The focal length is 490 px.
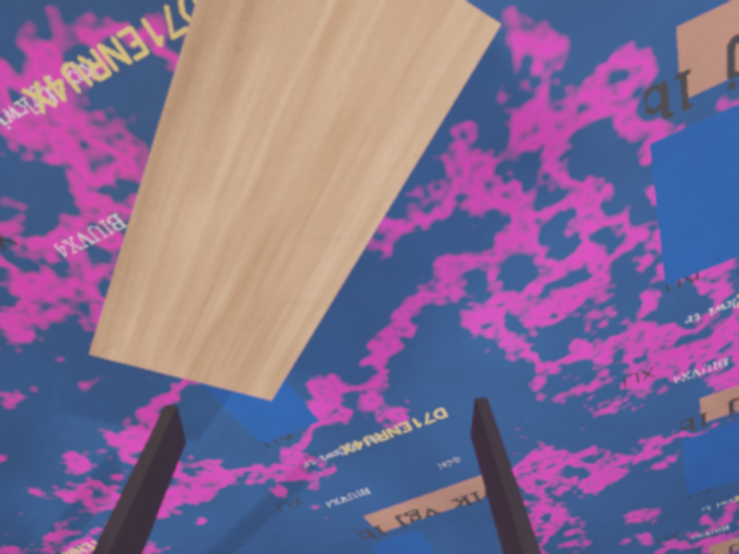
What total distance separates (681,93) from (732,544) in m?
0.307

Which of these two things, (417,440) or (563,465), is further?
(563,465)

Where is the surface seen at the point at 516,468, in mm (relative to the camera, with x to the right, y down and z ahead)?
(67, 87, 225)

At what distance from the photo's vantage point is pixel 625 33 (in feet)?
0.388

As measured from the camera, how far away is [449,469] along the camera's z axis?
22.0 cm

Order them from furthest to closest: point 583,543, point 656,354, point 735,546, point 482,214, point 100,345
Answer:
point 735,546, point 583,543, point 656,354, point 482,214, point 100,345

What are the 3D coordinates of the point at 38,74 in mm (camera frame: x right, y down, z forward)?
(-74, -45, 110)

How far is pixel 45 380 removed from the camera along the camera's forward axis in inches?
6.42

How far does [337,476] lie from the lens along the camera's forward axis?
0.214 m

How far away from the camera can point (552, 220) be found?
0.484ft

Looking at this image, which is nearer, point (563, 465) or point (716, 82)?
point (716, 82)

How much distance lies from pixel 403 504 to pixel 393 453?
0.041 metres

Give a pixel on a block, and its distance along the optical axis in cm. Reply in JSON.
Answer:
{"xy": [276, 176], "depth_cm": 10.0}

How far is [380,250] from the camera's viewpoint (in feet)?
0.483

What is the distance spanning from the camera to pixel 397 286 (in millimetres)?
156

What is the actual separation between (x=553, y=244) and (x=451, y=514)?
0.515 ft

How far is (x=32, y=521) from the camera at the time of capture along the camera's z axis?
209mm

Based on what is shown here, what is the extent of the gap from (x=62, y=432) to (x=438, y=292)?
14.4 centimetres
